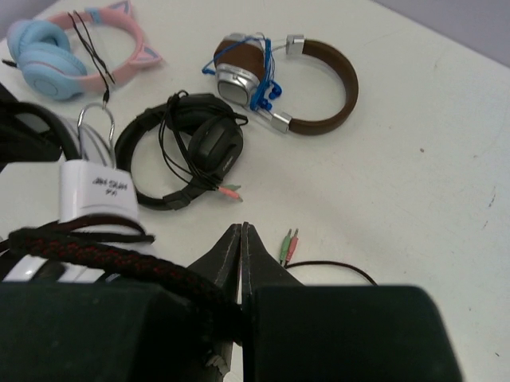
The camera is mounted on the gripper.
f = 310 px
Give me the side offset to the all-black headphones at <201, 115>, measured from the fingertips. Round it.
Centering the tool tip on the all-black headphones at <201, 115> calls for a sideways translation of 6cm left.

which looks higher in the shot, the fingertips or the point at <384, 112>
The point at <384, 112> is higher in the shot.

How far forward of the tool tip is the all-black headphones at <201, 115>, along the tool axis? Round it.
The remaining forward travel before the fingers are even with the all-black headphones at <201, 115> is 25cm.

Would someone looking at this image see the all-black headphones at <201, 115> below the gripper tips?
No.

